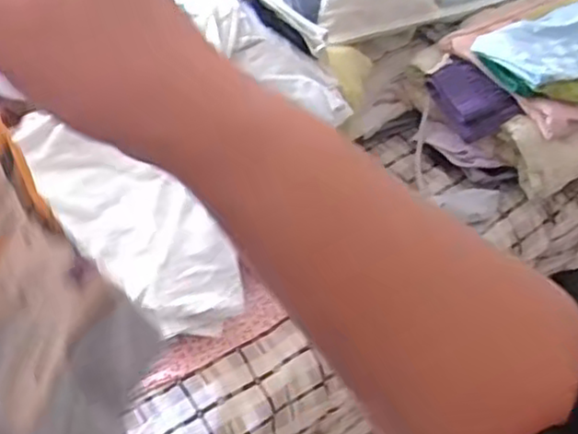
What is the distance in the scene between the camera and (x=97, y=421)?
45.0 centimetres

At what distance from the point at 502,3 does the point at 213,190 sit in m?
0.966

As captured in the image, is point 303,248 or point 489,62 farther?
point 489,62

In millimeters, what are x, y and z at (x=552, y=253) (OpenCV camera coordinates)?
(363, 50, 1033)

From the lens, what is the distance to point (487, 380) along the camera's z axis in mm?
226

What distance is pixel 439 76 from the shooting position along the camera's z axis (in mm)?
946

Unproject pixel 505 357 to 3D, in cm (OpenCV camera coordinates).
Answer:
(6.5, 4.3, 22.6)

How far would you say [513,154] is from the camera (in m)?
0.961

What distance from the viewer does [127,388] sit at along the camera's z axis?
460 millimetres

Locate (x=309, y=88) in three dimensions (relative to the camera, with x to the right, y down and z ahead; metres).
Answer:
(0.022, -0.148, 0.807)

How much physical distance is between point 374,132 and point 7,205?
756mm

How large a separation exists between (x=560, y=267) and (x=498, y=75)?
0.346 m

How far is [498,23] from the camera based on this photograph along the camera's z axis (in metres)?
1.030

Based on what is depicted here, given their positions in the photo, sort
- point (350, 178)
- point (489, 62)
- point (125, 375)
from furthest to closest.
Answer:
point (489, 62)
point (125, 375)
point (350, 178)

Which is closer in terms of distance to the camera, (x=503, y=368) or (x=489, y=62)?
(x=503, y=368)

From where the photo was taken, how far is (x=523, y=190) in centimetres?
98.5

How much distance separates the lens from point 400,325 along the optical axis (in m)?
0.228

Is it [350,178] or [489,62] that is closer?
[350,178]

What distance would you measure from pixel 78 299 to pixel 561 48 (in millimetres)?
761

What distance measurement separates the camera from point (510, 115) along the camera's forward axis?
3.038ft

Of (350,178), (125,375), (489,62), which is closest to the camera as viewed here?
(350,178)

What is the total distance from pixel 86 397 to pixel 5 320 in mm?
115

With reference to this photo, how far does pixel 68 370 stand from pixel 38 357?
0.105ft
